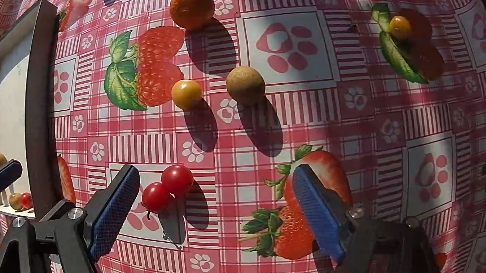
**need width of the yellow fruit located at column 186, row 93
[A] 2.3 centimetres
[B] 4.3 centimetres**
[A]

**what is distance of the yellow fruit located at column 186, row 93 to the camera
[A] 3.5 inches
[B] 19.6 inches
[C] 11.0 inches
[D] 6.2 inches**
[D]

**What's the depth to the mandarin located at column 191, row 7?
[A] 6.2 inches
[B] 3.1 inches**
[A]

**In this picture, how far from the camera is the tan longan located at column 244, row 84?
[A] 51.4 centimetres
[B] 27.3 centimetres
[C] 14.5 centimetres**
[C]

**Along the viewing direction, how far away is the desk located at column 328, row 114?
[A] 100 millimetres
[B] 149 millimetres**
[B]

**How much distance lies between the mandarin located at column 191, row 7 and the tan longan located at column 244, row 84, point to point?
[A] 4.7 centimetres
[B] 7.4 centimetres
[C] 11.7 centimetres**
[B]

